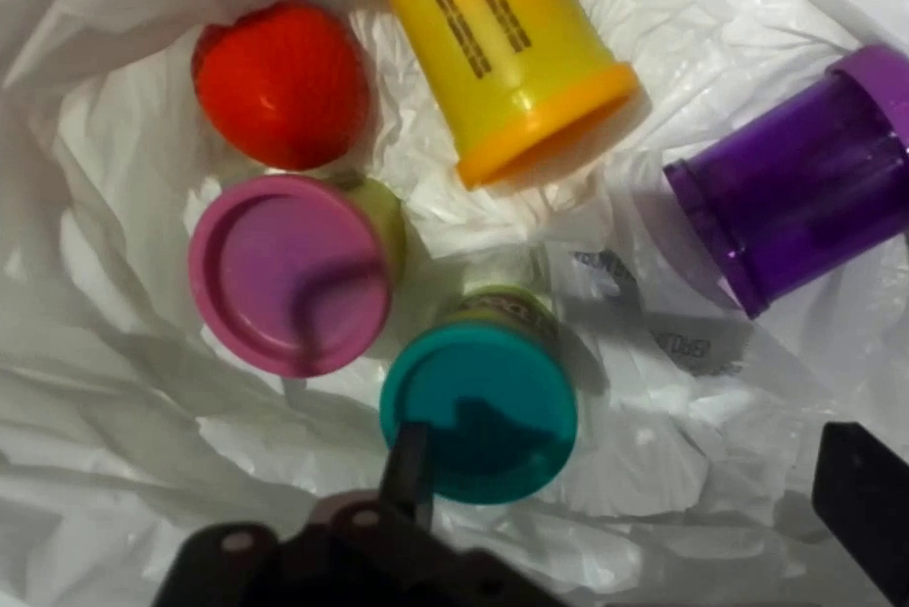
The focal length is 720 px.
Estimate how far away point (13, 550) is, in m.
0.14
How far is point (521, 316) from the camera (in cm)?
19.8
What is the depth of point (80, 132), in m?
0.19
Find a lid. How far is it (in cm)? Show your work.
Location: (286, 253)
Opposite edges: (248, 182), (331, 371)
Size in pixels = √((331 − 248)² + (371 − 182)²) = 206 px
Physical size ≈ 4.9 cm
Depth = focal length × physical size ÷ size in pixels = 720 × 4.9 ÷ 206 = 17.1 cm
